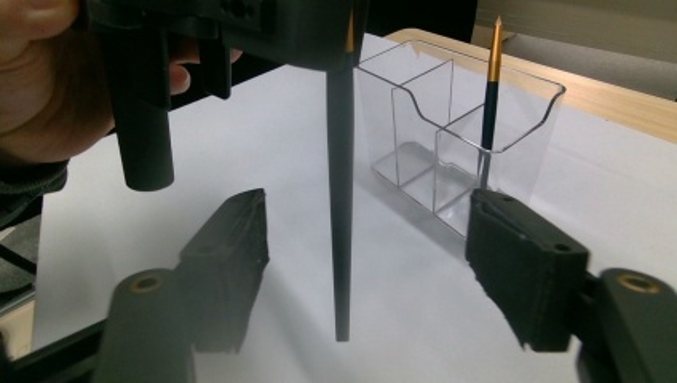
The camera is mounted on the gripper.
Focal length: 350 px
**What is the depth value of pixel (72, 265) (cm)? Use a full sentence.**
From the lens, pixel (72, 265) is about 30.0cm away.

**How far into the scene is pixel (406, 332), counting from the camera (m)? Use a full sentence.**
From where the picture was taken, pixel (406, 332) is about 0.210m away.

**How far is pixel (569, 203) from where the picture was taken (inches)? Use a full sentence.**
Pixel (569, 203) has a depth from the camera of 10.2in.

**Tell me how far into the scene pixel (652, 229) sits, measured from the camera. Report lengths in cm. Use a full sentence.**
Pixel (652, 229) has a depth from the camera of 23.3cm.

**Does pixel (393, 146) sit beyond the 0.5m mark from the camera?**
no

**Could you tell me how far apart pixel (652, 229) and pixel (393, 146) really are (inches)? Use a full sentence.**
The distance from pixel (652, 229) to pixel (393, 146) is 7.2in.

